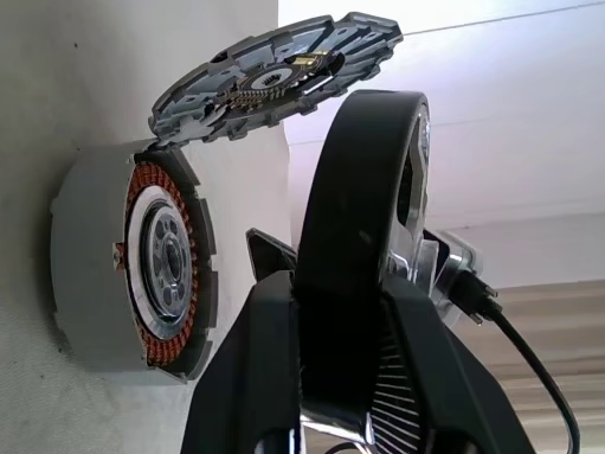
Comparing the surface at (289, 315) with the surface at (40, 59), the nearer to the camera is the surface at (289, 315).
Between the surface at (0, 144) and the surface at (91, 93), the distance is 6.3 cm.
Between the surface at (225, 350) and the surface at (77, 384), the nearer to the camera turns out to be the surface at (225, 350).
The surface at (91, 93) lies at roughly 18.6 cm from the camera.
The range from the camera to the surface at (365, 430) is 8.3 cm.
